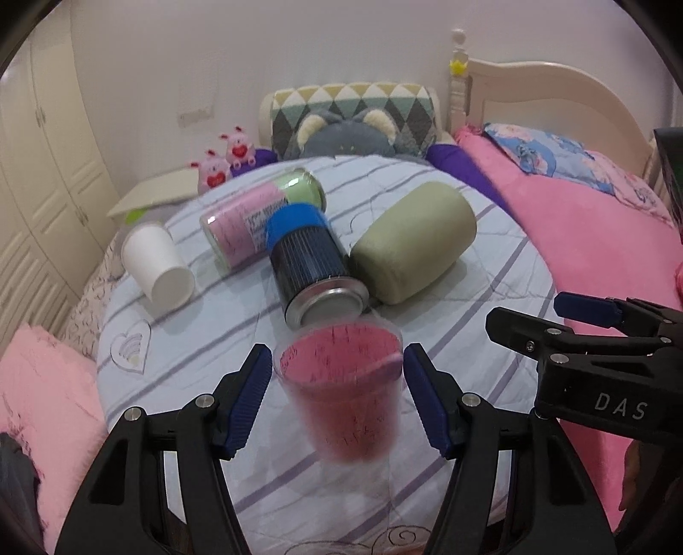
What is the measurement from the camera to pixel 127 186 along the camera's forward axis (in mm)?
1374

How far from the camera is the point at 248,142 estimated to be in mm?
824

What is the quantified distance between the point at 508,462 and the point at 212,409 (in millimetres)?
184

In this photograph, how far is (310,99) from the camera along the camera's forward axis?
0.878 m

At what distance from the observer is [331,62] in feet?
2.783

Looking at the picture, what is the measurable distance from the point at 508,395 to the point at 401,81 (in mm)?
1209

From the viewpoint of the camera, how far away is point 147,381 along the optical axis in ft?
0.596

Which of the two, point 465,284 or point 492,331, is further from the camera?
point 465,284

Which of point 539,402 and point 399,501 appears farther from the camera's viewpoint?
point 399,501

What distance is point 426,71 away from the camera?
0.823 metres

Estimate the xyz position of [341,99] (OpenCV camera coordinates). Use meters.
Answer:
(0.024, -0.714, 0.861)

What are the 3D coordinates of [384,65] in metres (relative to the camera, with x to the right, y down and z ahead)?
(0.208, -0.919, 0.835)

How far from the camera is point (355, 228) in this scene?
0.300 m

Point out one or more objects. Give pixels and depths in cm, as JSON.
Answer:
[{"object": "round striped cushion", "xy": [491, 299], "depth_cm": 21.1}, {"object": "pink plastic cup", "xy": [342, 391], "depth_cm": 9.4}, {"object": "diamond-patterned pillow", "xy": [350, 105], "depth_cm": 85.8}]

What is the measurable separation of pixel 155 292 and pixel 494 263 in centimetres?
34.0

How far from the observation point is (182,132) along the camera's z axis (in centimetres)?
111.8

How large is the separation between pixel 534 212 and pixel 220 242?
0.732 metres

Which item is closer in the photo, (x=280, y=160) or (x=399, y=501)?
(x=399, y=501)
